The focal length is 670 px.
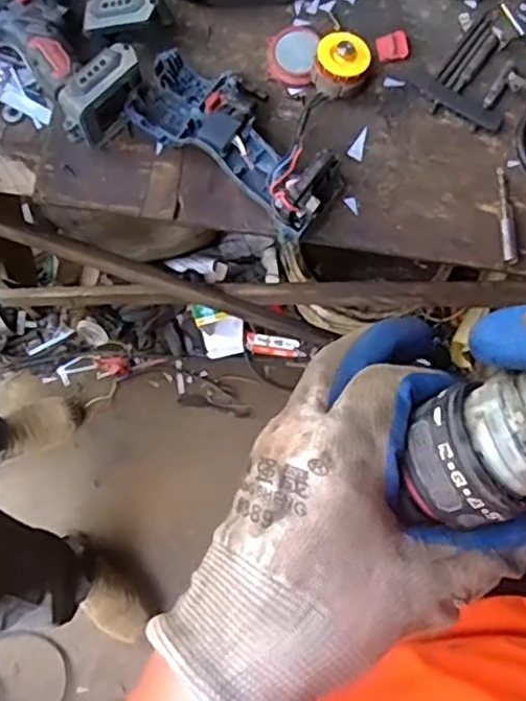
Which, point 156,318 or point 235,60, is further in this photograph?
point 156,318

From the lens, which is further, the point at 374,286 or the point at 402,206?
the point at 374,286

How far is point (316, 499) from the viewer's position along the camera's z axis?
21.4 cm

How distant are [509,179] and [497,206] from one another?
3.0 cm

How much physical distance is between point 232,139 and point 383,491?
1.317ft

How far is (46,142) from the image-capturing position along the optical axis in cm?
57.5

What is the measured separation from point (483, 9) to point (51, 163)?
16.48 inches

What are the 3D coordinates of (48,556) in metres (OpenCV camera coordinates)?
(-0.338, 0.325, 1.055)

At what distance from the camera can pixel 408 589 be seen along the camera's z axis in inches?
8.71

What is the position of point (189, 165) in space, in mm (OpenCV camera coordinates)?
(-64, -163, 584)

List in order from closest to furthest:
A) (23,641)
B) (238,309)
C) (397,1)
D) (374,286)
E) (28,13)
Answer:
(28,13) < (397,1) < (374,286) < (238,309) < (23,641)

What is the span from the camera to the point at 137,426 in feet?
4.764

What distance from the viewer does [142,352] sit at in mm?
1440

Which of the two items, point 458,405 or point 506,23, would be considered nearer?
point 458,405

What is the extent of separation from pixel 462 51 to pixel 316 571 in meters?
0.548

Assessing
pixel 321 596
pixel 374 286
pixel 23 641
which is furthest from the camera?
pixel 23 641

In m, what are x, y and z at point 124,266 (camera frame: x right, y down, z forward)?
(-0.179, -0.108, 0.862)

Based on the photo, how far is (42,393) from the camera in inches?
57.03

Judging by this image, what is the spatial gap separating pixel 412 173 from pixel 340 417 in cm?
42.2

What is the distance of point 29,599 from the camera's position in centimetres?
93.7

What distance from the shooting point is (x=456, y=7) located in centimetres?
61.5

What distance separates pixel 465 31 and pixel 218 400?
0.982 metres

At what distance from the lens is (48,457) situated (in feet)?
4.746
